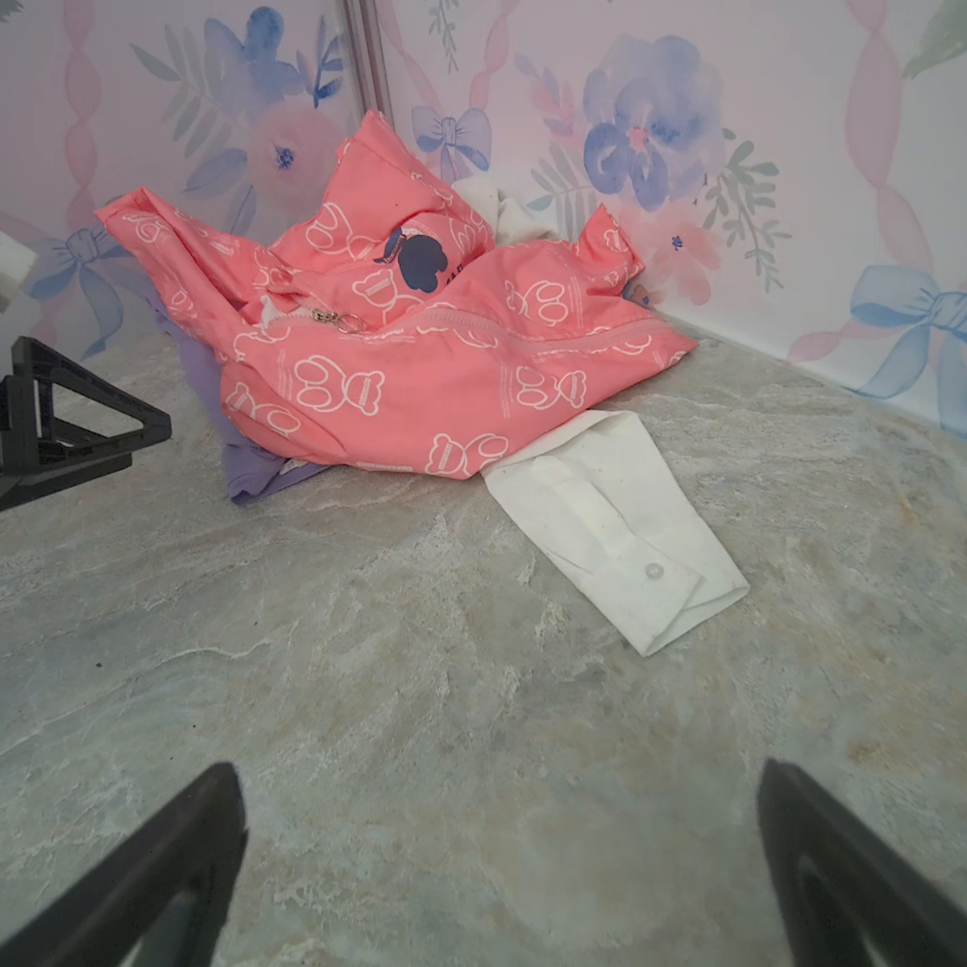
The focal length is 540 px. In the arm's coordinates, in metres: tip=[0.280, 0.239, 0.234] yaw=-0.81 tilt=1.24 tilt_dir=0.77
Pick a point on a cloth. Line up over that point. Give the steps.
Cloth: pixel (589, 491)
Spot straight below the gripper: (511, 952)
Error right in the image ≈ 0.063 m
Error up in the image ≈ 0.248 m
Image right, in the arm's axes = (cos(yaw), sin(yaw)) = (cos(-0.81), sin(-0.81)) = (0.689, -0.724)
Image up, in the arm's axes = (-sin(yaw), cos(yaw)) = (0.724, 0.689)
Move = error right * image right + error up * image up = 0.063 * (0.689, -0.724) + 0.248 * (0.724, 0.689) = (0.223, 0.125) m
Target = tip + move = (0.280, 0.239) + (0.223, 0.125) = (0.503, 0.364) m
Distance to move = sqrt(0.223^2 + 0.125^2) = 0.256 m
Lined up to begin with (within 0.02 m)? 0.256 >= 0.02, so no
